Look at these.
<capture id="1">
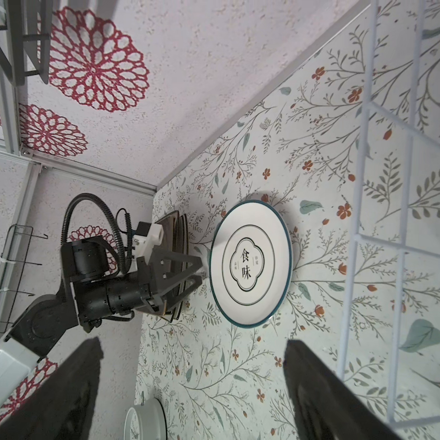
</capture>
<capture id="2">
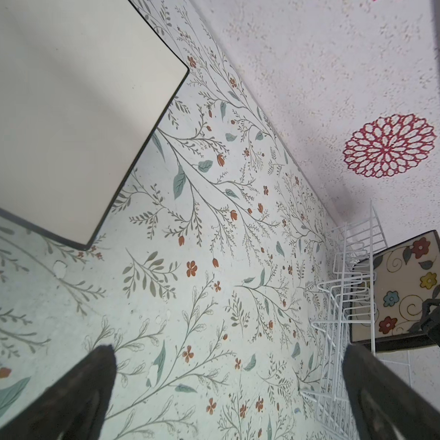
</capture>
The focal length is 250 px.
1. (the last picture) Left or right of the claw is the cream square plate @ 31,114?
left
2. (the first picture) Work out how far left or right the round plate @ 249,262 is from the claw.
right by 93 mm
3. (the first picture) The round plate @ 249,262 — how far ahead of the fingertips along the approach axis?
about 256 mm
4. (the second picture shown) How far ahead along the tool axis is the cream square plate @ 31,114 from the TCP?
about 124 mm
